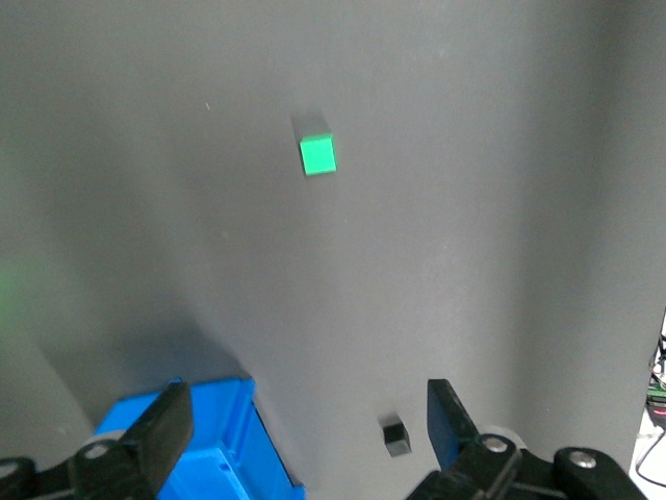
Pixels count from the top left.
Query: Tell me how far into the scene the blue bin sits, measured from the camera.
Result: 50.3 cm.
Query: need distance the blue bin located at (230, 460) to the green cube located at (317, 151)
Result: 39.3 cm.
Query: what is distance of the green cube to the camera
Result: 44.5 cm.
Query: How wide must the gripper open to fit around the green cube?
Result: 3.6 cm.
